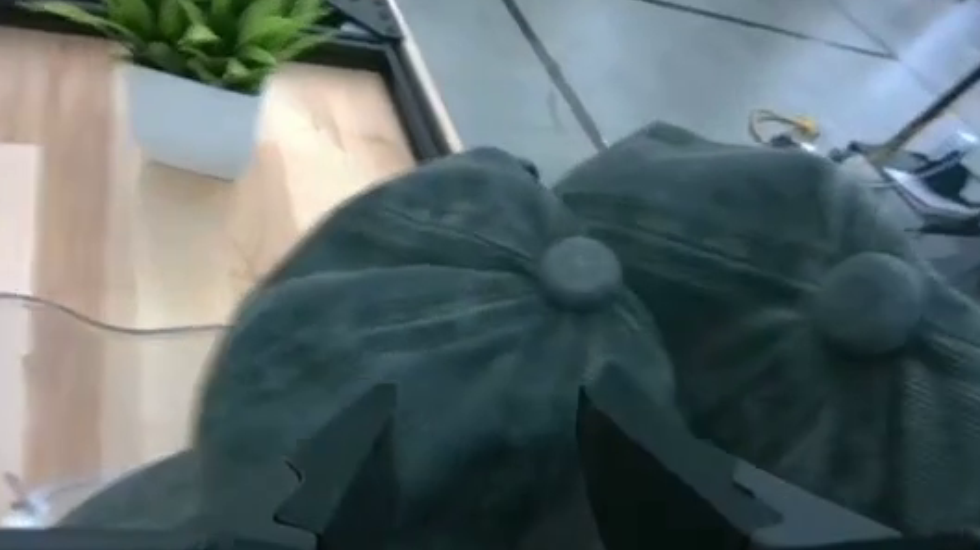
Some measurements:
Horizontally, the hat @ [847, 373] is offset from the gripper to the right.
